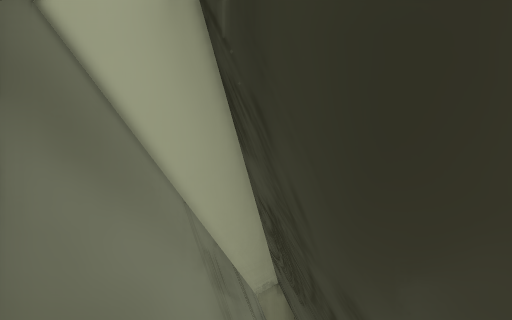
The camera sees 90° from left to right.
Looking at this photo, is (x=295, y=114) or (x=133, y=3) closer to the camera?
(x=295, y=114)

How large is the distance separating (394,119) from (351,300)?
214 millimetres

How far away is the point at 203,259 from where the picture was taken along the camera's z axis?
0.508 meters

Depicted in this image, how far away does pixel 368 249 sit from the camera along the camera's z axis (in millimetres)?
159

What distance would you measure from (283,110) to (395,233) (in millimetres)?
114

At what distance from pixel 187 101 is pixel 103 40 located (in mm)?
136

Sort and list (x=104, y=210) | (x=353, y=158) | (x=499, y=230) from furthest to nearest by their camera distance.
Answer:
(x=104, y=210), (x=353, y=158), (x=499, y=230)

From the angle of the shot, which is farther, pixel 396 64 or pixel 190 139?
pixel 190 139

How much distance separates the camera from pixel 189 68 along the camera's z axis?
0.368 meters

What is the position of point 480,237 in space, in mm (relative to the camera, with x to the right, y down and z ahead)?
(69, 24, 79)

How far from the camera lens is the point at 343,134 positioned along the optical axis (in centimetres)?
13.0

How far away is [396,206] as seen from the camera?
113 millimetres

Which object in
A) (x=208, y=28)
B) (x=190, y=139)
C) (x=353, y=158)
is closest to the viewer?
(x=353, y=158)

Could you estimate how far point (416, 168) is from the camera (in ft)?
0.303

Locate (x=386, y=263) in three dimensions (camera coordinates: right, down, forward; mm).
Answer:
(74, 58, 145)

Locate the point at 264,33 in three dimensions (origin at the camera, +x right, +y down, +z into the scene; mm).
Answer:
(6, -83, 169)

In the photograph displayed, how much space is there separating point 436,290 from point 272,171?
9.17 inches

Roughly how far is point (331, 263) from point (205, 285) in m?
0.260

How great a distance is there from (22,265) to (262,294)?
1.754 meters

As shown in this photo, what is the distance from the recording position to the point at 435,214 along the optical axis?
0.093m

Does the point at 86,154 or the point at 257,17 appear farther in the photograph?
the point at 86,154

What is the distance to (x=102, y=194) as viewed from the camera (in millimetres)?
216

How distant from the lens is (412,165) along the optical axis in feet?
0.307
